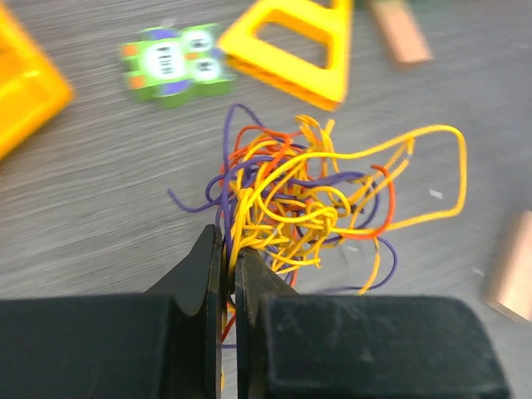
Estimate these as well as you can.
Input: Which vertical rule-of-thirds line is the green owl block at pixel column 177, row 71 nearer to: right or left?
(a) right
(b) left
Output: b
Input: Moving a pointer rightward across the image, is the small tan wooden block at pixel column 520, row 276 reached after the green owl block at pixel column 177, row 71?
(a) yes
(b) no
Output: a
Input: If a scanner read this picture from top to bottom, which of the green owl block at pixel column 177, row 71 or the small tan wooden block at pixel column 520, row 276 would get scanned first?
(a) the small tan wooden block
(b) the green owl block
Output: b
